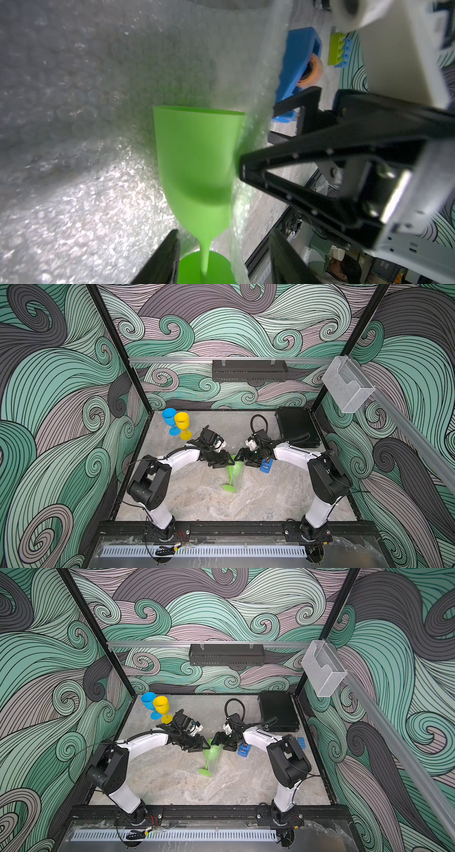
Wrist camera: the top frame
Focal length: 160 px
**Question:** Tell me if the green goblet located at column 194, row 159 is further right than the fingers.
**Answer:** No.

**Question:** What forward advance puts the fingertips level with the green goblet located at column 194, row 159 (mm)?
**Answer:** ~21 mm.

